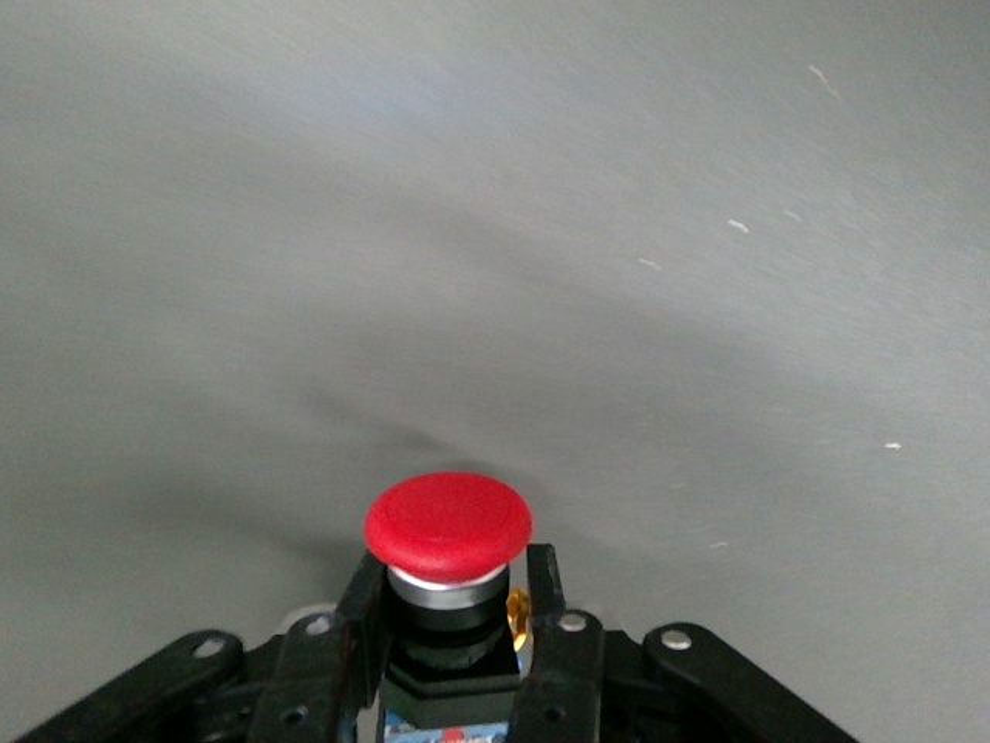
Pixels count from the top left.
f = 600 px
distance from camera to the red-capped button near (444, 527)? Roughly is fine. Tell me briefly.
Its depth is about 128 millimeters.

In this image, is the red-capped button near (444, 527) narrower than 60 millimeters? Yes or no?
yes

